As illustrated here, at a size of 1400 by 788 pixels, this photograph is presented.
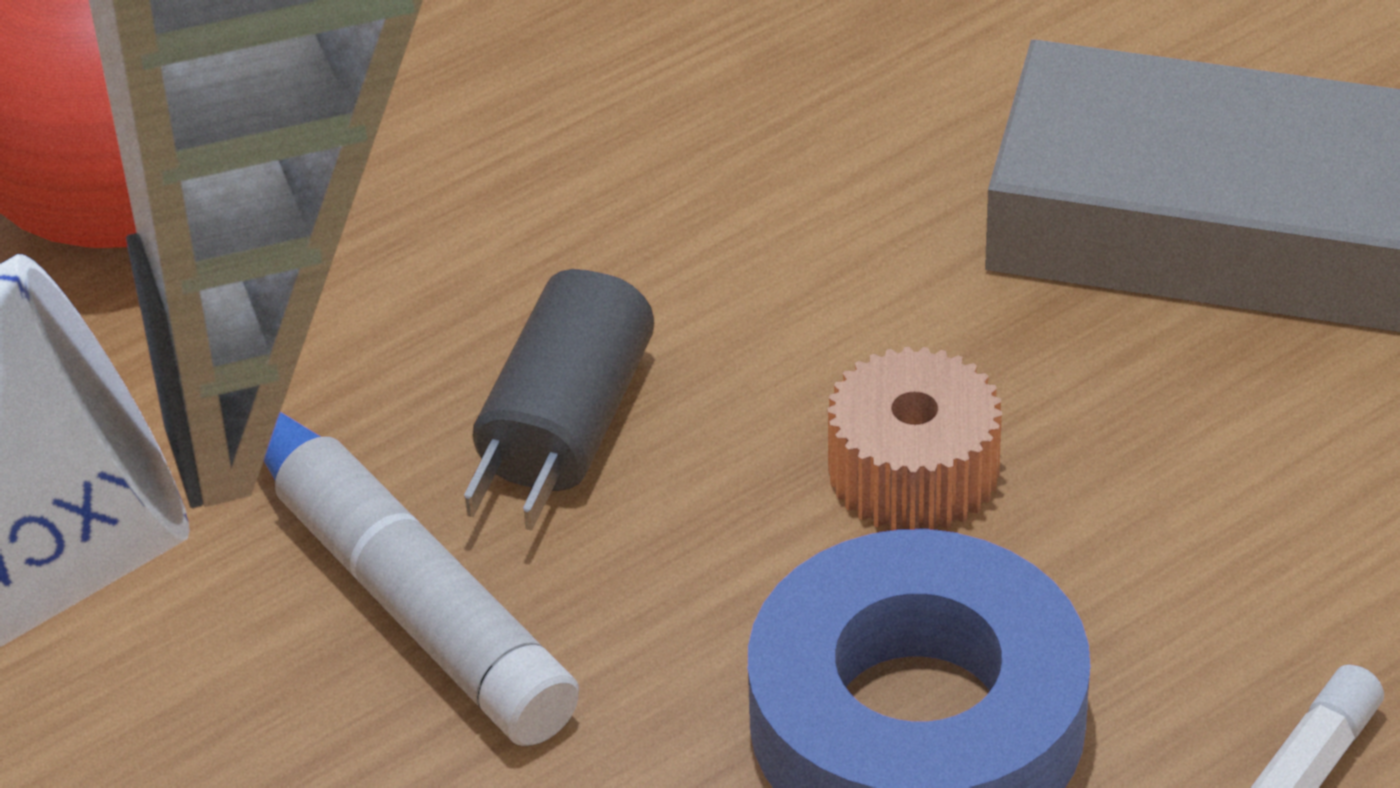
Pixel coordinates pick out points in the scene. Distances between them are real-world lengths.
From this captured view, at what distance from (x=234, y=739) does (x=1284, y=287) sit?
0.797 ft

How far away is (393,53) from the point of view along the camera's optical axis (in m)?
0.329

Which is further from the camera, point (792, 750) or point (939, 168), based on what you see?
point (939, 168)

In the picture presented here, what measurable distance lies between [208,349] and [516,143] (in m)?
0.473

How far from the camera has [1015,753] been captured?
66.2cm

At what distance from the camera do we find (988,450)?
0.721m

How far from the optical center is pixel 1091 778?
681 mm

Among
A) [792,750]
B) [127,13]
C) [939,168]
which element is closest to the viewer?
[127,13]

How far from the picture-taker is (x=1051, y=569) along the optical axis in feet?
2.357

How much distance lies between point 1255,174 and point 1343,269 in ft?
0.092

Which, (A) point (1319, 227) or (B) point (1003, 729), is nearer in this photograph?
(B) point (1003, 729)

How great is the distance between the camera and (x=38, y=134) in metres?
0.747

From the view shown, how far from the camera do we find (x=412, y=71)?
0.833 meters

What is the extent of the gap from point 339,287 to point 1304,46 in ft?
0.762

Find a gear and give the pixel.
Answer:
[914,439]

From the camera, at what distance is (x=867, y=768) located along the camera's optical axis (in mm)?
660

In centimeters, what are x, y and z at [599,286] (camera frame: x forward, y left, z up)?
(74.8, 2.1, 2.3)

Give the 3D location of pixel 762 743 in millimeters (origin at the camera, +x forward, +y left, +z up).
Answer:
(678, -12, -67)
